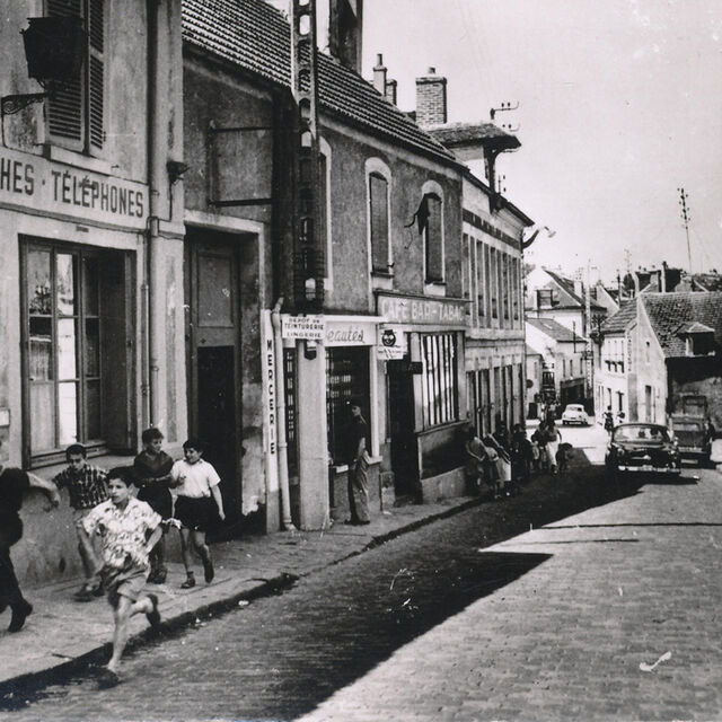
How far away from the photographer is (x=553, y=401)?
67938 mm

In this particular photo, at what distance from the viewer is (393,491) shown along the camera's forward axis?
54.1 feet

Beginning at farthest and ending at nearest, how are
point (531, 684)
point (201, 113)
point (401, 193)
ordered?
point (401, 193) > point (201, 113) > point (531, 684)

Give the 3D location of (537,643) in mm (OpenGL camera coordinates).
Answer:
(1424, -2280, -6984)

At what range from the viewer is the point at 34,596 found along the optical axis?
791cm

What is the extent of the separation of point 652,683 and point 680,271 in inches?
2236

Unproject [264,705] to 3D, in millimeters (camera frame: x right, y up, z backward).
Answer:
(-626, -2238, -5621)

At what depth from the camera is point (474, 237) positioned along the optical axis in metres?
24.4

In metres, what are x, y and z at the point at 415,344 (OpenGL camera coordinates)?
(1.12, 0.34, -17.73)

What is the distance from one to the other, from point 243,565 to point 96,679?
13.0ft

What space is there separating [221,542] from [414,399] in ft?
21.8

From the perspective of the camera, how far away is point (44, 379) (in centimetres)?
858

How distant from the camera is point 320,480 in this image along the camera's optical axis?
13.3 m

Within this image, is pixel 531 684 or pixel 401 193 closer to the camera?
pixel 531 684

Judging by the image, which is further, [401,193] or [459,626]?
[401,193]

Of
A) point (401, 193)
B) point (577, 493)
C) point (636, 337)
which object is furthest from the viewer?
point (636, 337)

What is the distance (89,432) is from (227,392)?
122 inches

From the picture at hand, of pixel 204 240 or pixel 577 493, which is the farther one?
pixel 577 493

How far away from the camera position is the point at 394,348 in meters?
16.0

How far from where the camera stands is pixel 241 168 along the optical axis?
11828 millimetres

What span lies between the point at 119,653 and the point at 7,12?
18.4 feet

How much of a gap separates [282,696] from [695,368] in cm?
3998

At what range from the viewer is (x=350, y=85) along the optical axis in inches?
695
